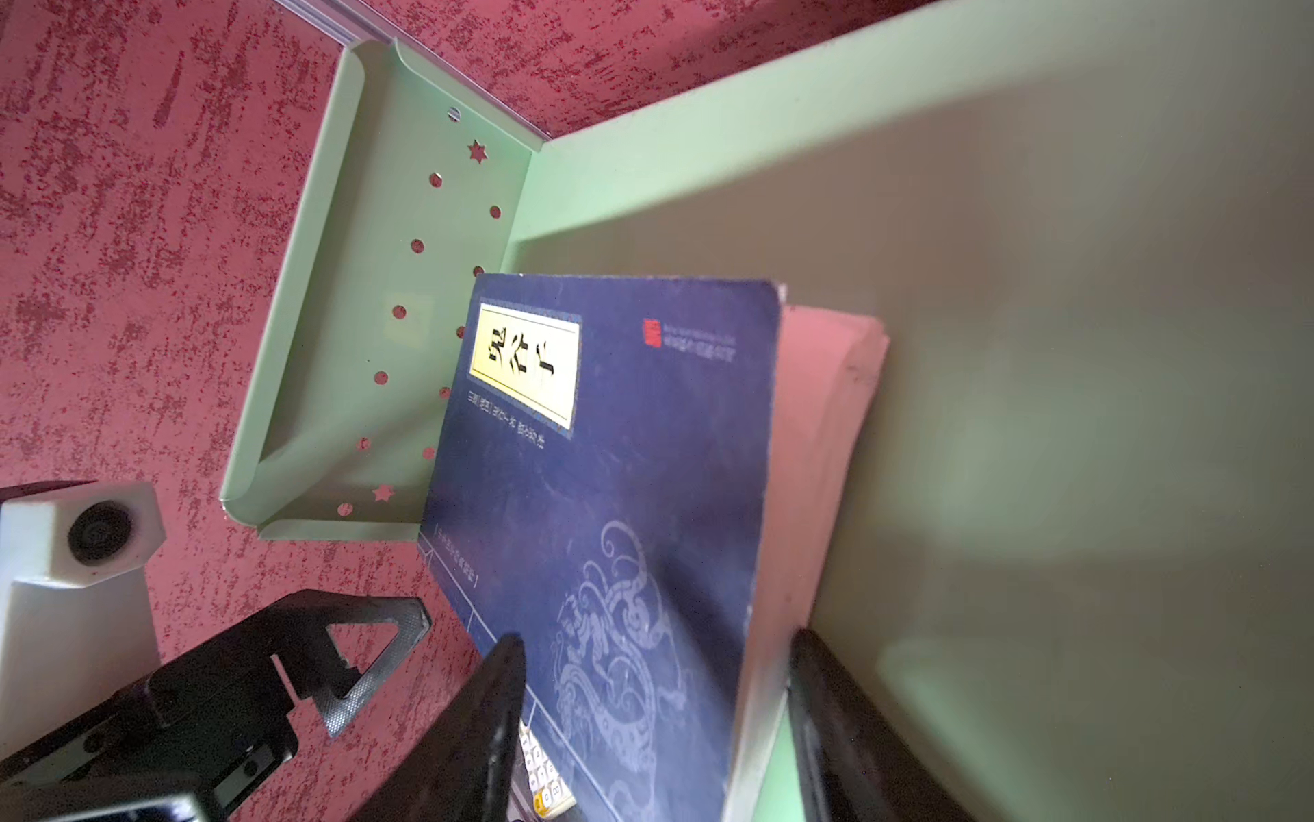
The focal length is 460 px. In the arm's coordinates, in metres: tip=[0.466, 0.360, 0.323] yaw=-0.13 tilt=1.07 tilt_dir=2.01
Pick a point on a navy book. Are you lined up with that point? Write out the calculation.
Navy book: pixel (590, 532)
Where the gripper would land, going straight down: (652, 662)
Gap right in the image ~ -0.018 m
Gap up in the image ~ 0.026 m
Image right, in the arm's axes = (cos(yaw), sin(yaw)) = (cos(-0.13), sin(-0.13)) = (0.992, -0.130)
Image up, in the arm's axes = (-sin(yaw), cos(yaw)) = (0.130, 0.992)
Move = gap right * image right + gap up * image up = -0.018 * (0.992, -0.130) + 0.026 * (0.130, 0.992) = (-0.014, 0.028) m
Target = tip + move = (0.466, 0.360) + (-0.014, 0.028) = (0.452, 0.388) m
Length of the move = sqrt((-0.014)**2 + 0.028**2) = 0.031 m
Lined up (within 0.02 m)? 0.031 >= 0.02, so no
